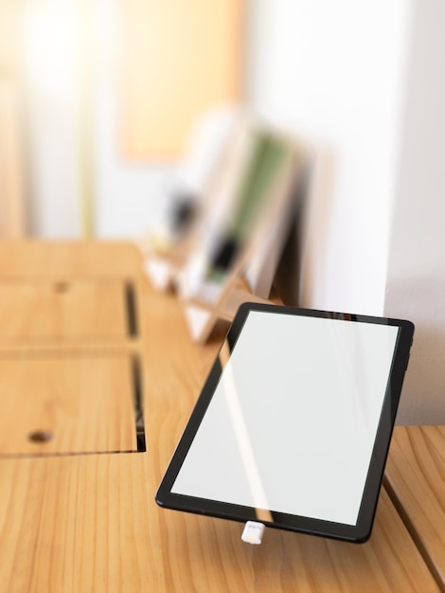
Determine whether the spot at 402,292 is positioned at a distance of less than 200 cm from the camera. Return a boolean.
true
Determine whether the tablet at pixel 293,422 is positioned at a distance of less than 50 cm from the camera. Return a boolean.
false
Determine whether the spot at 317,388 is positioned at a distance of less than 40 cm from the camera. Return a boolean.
false
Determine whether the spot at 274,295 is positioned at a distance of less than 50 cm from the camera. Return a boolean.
false
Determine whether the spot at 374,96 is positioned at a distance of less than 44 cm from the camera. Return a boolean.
false
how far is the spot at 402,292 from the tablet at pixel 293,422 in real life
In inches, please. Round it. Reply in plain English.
The distance of the tablet at pixel 293,422 from the spot at 402,292 is about 6 in.
